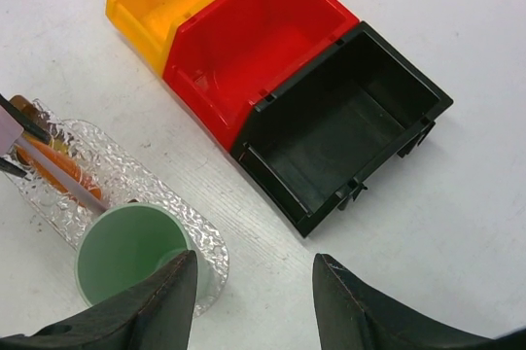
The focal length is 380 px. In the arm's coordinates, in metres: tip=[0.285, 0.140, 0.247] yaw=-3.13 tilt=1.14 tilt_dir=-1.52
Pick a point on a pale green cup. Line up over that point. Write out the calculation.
Pale green cup: at (133, 239)
Spot straight below the gripper: (273, 299)
Error right in the image: about -0.116 m
Error up in the image: about 0.043 m
Image right, in the arm's axes = (cos(yaw), sin(yaw)) = (cos(-3.13), sin(-3.13)) = (-1.000, -0.012)
Image up, in the arm's axes = (-sin(yaw), cos(yaw)) = (0.012, -1.000)
Move = error right * image right + error up * image up = -0.116 * (-1.000, -0.012) + 0.043 * (0.012, -1.000) = (0.117, -0.042) m
Target = tip + move = (0.285, 0.140) + (0.117, -0.042) = (0.402, 0.098) m
Length of the move = sqrt(0.117^2 + (-0.042)^2) = 0.124 m
Already lined up (within 0.02 m)? 0.124 >= 0.02, so no
